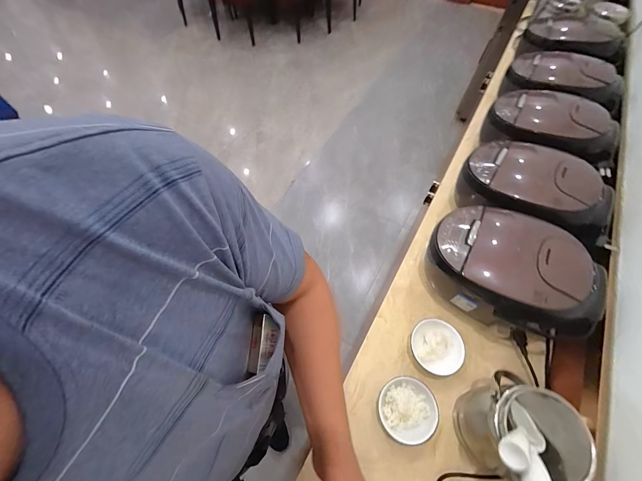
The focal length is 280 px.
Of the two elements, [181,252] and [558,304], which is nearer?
[181,252]

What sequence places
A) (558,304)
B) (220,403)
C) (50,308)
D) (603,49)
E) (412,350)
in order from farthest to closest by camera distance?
(603,49) > (412,350) > (558,304) > (220,403) > (50,308)

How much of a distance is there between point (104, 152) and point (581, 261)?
73.3 centimetres

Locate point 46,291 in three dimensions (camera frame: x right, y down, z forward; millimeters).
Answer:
(-152, 28, 153)

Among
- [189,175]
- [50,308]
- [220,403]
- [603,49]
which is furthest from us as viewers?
[603,49]

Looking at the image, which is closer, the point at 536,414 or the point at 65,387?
the point at 65,387

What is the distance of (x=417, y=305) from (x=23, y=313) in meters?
0.688

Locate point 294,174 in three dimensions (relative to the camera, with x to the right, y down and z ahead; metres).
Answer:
(-0.186, -0.463, 1.949)

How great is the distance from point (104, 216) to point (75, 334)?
0.069 meters

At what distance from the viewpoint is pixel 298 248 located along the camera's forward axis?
35.4 cm

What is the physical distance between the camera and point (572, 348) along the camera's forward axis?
56.8 cm

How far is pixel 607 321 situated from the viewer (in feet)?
1.709

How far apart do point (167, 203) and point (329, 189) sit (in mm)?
1664

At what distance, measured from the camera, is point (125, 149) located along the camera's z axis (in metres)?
0.173

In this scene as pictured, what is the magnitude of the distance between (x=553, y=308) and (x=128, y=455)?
0.631 m

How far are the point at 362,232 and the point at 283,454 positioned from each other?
1175mm

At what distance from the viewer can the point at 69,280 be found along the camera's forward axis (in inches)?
6.29

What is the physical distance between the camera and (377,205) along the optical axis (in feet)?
5.727

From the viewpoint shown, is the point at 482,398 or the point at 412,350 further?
the point at 412,350

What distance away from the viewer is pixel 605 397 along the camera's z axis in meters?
0.486

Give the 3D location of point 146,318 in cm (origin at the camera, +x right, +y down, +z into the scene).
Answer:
(-12.0, 5.4, 19.1)

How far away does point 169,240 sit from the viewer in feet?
0.621

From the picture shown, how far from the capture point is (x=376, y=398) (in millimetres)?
596
